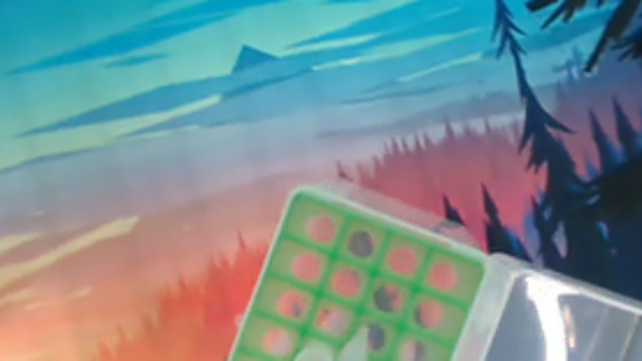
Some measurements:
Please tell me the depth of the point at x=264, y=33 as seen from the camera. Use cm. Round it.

I'd say 56cm.

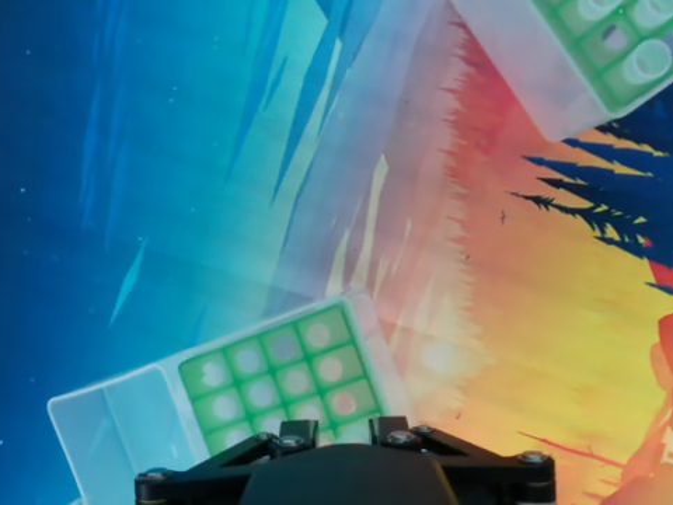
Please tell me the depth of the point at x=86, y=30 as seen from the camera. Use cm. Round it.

I'd say 44cm.

